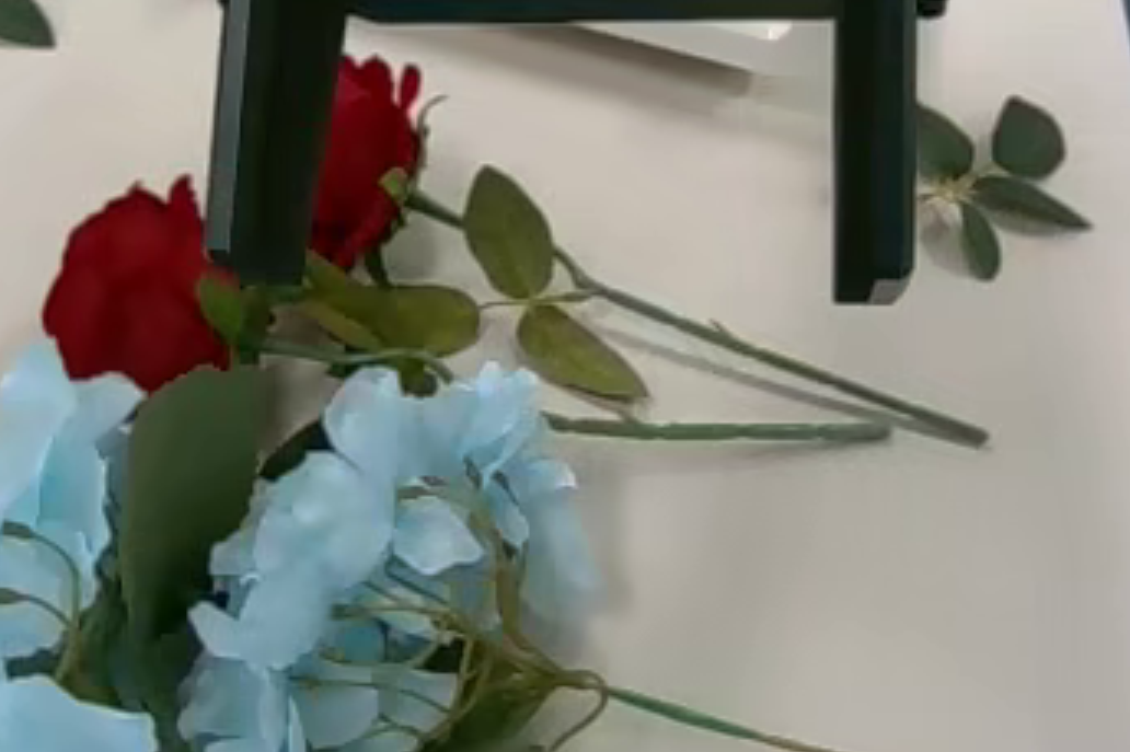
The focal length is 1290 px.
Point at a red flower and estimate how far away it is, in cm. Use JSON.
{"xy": [129, 284], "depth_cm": 42.1}
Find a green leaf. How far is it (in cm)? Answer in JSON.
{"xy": [514, 241], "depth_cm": 54.8}
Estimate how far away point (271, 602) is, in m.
0.322
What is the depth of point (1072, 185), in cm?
64.4
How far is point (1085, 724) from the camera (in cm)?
41.5
